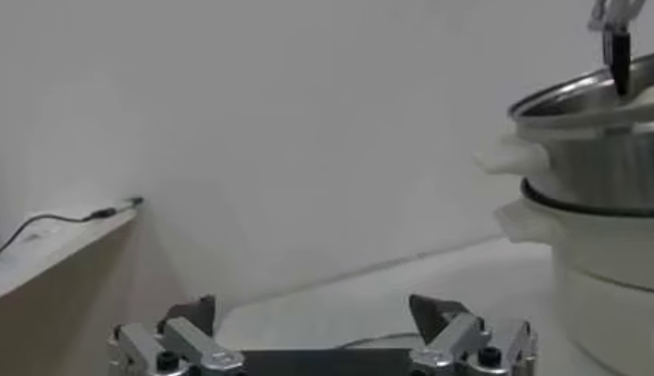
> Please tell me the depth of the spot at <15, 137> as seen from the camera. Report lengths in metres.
0.774 m.
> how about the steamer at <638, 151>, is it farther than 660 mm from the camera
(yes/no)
No.
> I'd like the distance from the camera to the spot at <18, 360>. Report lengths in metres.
0.854 m.
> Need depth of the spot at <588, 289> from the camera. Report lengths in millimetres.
386 mm.
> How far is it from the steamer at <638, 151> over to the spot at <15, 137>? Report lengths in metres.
0.852 m.
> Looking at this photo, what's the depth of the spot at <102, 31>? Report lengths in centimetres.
73.3 cm.
